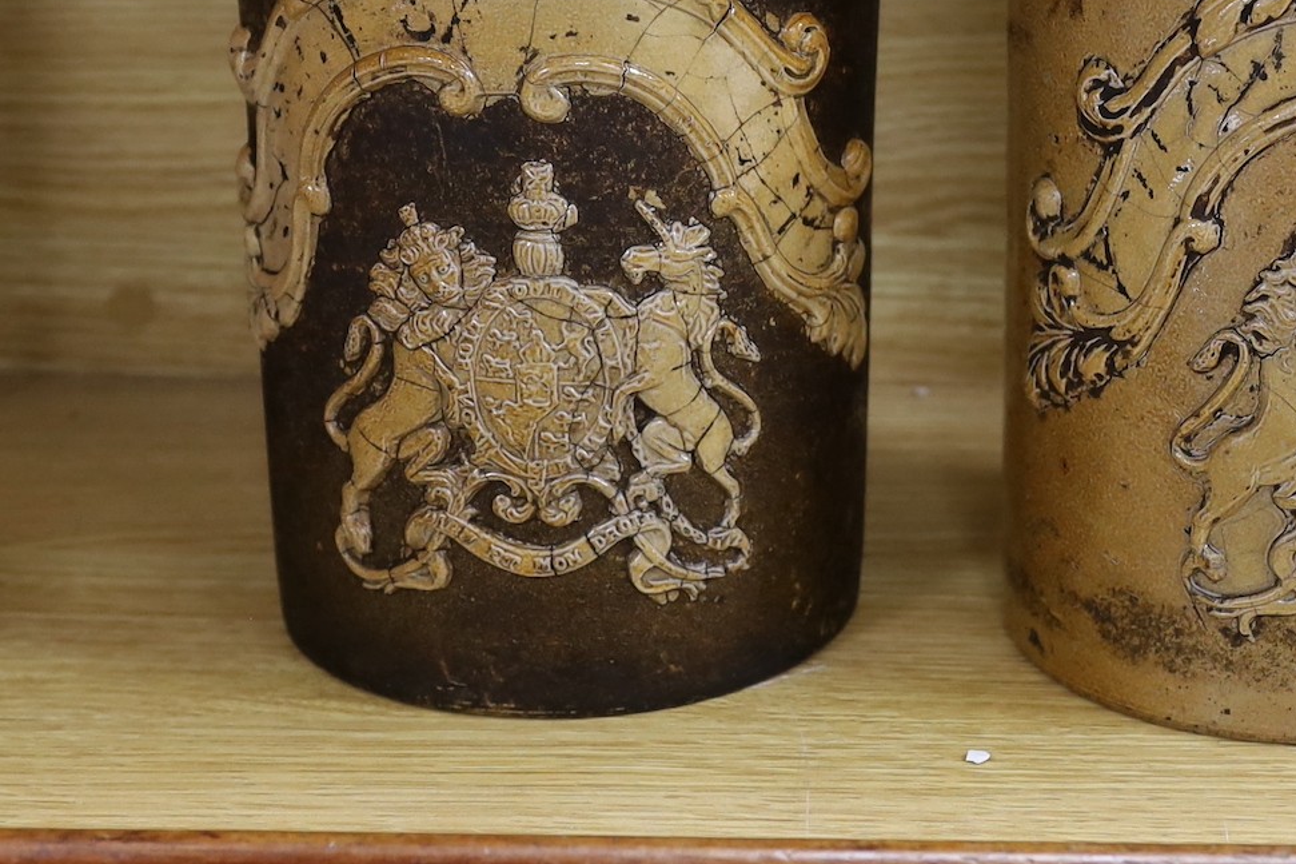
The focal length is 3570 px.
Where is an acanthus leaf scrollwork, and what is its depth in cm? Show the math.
Position in the image: (537, 51)
Edges: (276, 7), (868, 148)
Apparent size = √((868 - 276)² + (148 - 7)²) = 609 px
Real size ≈ 14.9 cm
Depth = focal length × real size / apparent size = 3570 × 14.9 / 609 = 87.3 cm
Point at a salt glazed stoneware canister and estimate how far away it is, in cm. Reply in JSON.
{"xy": [561, 135], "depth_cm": 87.5}
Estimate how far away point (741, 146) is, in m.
0.890
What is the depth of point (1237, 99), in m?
0.867
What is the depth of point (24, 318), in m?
1.146
